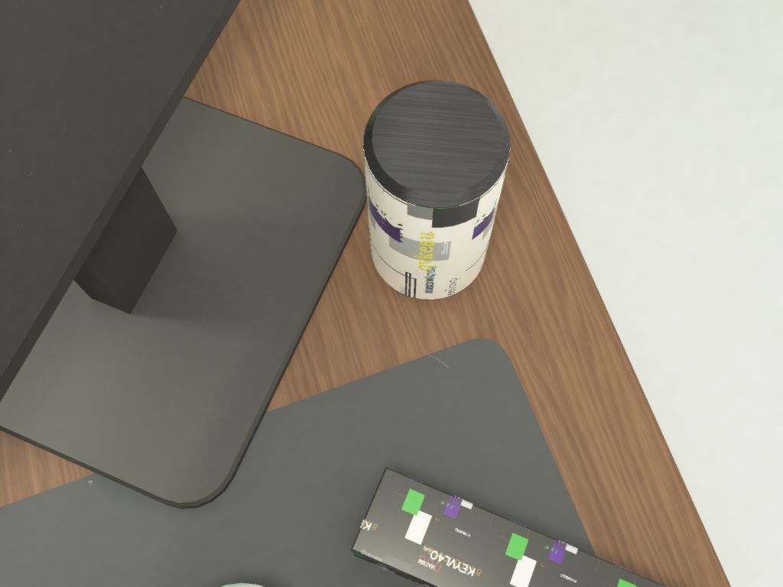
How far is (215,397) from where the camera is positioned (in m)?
0.45

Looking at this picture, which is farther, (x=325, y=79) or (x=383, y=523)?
(x=325, y=79)

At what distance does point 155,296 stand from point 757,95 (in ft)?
3.82

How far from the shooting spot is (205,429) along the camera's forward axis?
17.53 inches

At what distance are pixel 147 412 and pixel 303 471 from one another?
88 millimetres

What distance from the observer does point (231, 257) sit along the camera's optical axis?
480 millimetres

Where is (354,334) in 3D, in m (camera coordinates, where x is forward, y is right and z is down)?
(0.476, -0.021, 0.023)

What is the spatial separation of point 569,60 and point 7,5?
1205 millimetres

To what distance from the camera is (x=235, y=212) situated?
49.1cm

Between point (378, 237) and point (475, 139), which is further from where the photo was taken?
point (378, 237)

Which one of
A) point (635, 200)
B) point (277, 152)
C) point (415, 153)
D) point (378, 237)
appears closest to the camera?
point (415, 153)

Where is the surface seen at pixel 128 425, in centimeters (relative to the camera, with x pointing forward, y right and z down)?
(44.6, -13.7, 6.9)

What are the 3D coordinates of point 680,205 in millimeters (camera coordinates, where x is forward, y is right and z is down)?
(1276, 431, -131)

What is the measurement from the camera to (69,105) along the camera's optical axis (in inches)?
12.81

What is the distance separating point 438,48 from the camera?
21.43 inches

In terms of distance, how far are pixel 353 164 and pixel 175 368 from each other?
15.5 cm

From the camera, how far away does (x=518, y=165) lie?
0.51m

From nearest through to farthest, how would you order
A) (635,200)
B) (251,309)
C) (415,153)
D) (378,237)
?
(415,153), (378,237), (251,309), (635,200)

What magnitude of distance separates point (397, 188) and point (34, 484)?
250 millimetres

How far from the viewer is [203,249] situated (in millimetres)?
482

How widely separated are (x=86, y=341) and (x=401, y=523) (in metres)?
0.20

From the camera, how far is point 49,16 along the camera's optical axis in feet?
0.97

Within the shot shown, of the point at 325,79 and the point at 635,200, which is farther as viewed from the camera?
the point at 635,200
